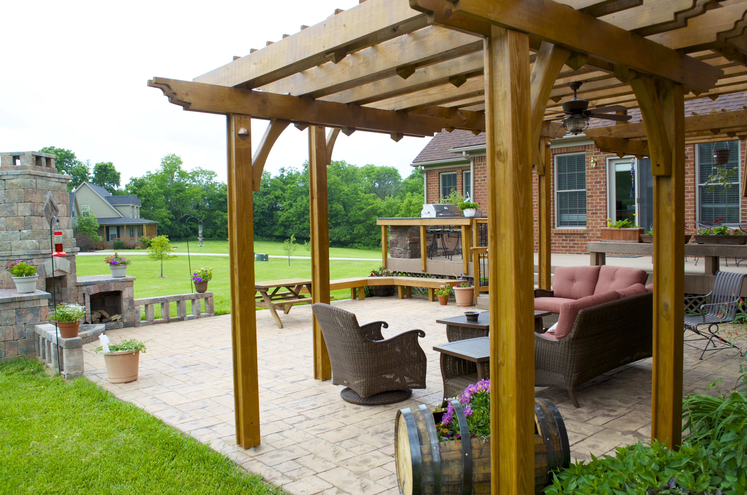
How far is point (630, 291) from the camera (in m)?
5.13
